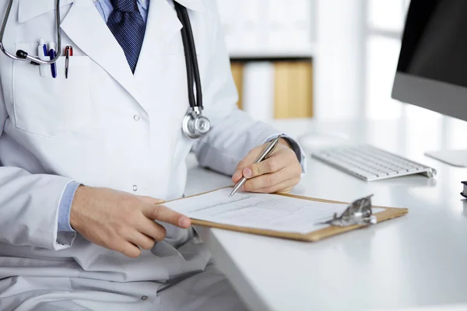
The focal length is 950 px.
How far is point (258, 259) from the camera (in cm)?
129.9
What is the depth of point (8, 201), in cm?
151.4
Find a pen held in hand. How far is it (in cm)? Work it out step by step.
Pixel: (257, 161)
Edges: (230, 196), (280, 135)
Apparent span = sqrt((280 - 230)^2 + (196 - 135)^2) = 79 px
Actual span: about 13.7 cm
Distance = focal length * actual span / apparent span = 950 * 13.7 / 79 = 164.7 cm
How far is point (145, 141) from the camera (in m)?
1.671
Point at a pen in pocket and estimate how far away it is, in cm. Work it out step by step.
Pixel: (43, 57)
Edges: (41, 39), (43, 76)
Apparent span = sqrt((43 - 41)^2 + (76 - 39)^2) = 37 px
Actual span: about 6.3 cm
Distance = focal length * actual span / apparent span = 950 * 6.3 / 37 = 161.8 cm
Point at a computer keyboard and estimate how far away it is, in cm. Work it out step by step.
Pixel: (370, 162)
Edges: (311, 154), (434, 172)
Apparent span = sqrt((434 - 311)^2 + (172 - 154)^2) = 124 px
Actual span: about 23.8 cm
Distance = focal length * actual span / apparent span = 950 * 23.8 / 124 = 182.3 cm
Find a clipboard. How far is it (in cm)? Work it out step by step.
Pixel: (302, 235)
Edges: (192, 224), (407, 212)
Apparent span = sqrt((407 - 192)^2 + (224 - 212)^2) = 215 px
Actual span: about 30.7 cm
Distance = focal length * actual span / apparent span = 950 * 30.7 / 215 = 135.7 cm
